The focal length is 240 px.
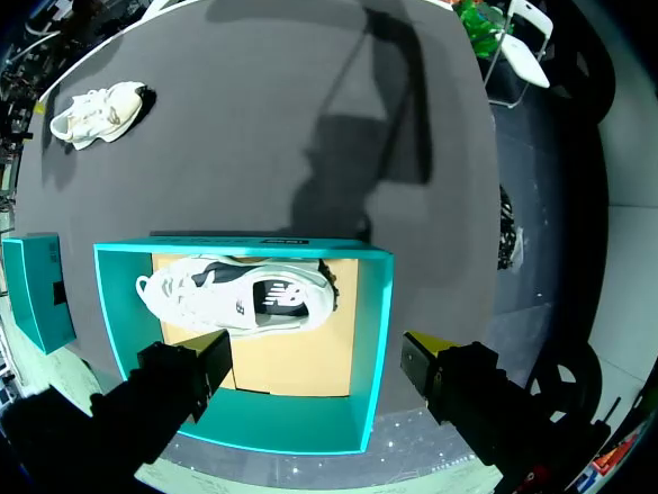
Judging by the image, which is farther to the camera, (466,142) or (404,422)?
(404,422)

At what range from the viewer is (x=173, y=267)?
0.291 meters

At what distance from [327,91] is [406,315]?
39.6 centimetres

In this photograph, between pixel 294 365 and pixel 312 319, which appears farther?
pixel 294 365

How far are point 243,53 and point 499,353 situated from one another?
2.006 metres

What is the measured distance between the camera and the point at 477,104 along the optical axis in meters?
0.345

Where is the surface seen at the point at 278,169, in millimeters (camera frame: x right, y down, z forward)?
(-76, -117, 341)

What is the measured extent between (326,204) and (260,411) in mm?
364

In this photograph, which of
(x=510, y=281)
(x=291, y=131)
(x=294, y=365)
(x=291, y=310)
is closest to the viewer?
(x=291, y=310)

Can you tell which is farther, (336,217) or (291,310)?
(336,217)

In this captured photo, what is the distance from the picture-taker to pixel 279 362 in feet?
1.200

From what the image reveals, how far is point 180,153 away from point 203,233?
14.9 centimetres

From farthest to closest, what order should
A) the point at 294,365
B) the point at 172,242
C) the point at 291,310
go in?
the point at 294,365
the point at 291,310
the point at 172,242

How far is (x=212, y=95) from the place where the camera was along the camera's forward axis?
1.046ft

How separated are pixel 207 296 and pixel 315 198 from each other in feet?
0.671

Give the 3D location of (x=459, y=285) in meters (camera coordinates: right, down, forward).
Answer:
(0.234, 0.068, 0.378)

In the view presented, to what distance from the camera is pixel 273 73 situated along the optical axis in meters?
0.322

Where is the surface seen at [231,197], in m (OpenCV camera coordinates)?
(-0.151, -0.077, 0.341)

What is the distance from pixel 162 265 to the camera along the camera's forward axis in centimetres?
33.9

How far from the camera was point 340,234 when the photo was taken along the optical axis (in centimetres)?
35.7

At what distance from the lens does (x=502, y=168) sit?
3.653 feet

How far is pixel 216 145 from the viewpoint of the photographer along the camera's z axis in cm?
33.1

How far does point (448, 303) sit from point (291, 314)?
0.894 ft
